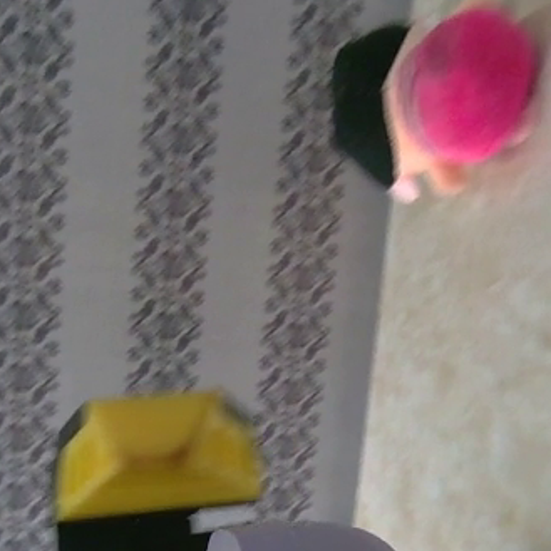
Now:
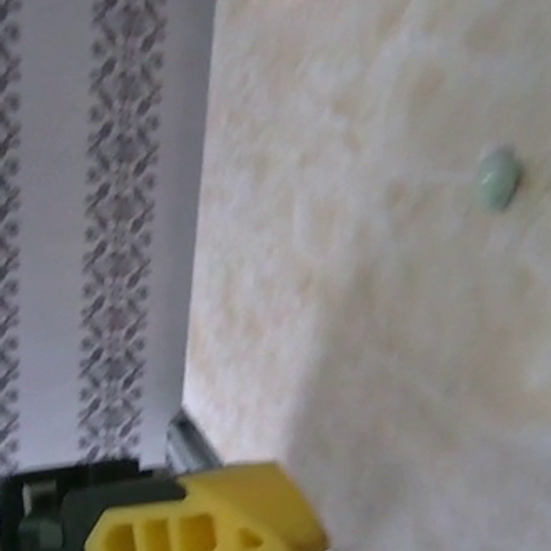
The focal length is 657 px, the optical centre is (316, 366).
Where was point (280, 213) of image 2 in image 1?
[473, 430]
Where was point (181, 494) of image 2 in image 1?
moved
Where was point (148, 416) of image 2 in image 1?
out of view
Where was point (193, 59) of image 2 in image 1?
[366, 247]
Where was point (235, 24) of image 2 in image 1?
[415, 224]
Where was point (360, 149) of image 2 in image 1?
out of view
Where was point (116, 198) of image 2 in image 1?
[287, 381]
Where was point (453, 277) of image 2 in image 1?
out of view
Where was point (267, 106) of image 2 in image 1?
[455, 314]
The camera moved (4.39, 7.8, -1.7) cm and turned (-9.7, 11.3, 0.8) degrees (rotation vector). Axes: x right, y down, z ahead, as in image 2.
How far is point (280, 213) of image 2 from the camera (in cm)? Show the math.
Match in image 1: (473, 430)
Lens distortion: small
Without the rotation = (473, 430) rotated by (9.7, -11.3, -0.8) degrees = (340, 317)
Shift in y = 317 - 213 = 104 px
Pixels from centre = 317 - 366 = -49 px
Depth = (focal length × move down - pixels from centre × move ahead) / shift = (657 × 7.8 - (-49) × (-1.7)) / 104 = (5124.6 - 83.3) / 104 = 5041.3 / 104 = 48.5 cm
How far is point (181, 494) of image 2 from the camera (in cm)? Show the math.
Match in image 1: it moved, so can't triangulate
Depth by eye ≈ 16.8 cm
